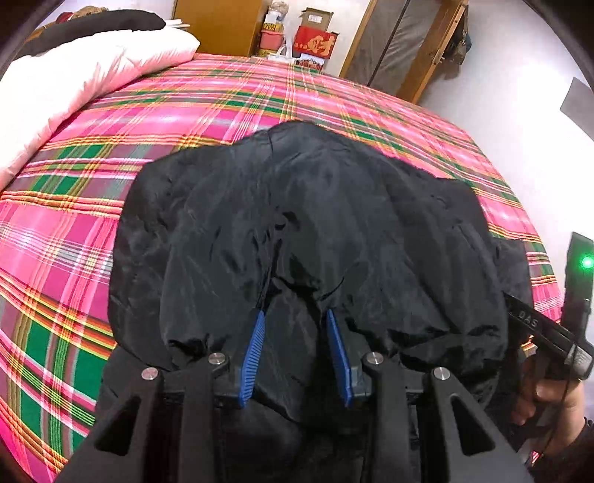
Query: How much distance separates the camera from the spot at pixel (146, 173)?
A) 13.4 centimetres
B) 3.6 centimetres
C) 25.7 centimetres
D) 7.0 centimetres
Result: A
Query: How much distance separates the camera from the spot at pixel (293, 344)?
A) 66.0 centimetres
B) 36.2 centimetres
C) 19.8 centimetres
D) 10.9 centimetres
Result: D
Query: How much distance separates the camera from the spot at pixel (176, 74)?
A) 21.5 centimetres
B) 104.0 centimetres
C) 47.3 centimetres
D) 228.7 centimetres
Result: C
Query: How much distance separates the camera from the spot at pixel (281, 146)?
A) 117.5 centimetres
B) 16.7 centimetres
C) 32.0 centimetres
D) 61.3 centimetres
Result: B
Query: How much distance separates the camera from the spot at pixel (118, 120)?
A) 27.3 centimetres
B) 116.4 centimetres
C) 240.6 centimetres
D) 56.4 centimetres
Result: A
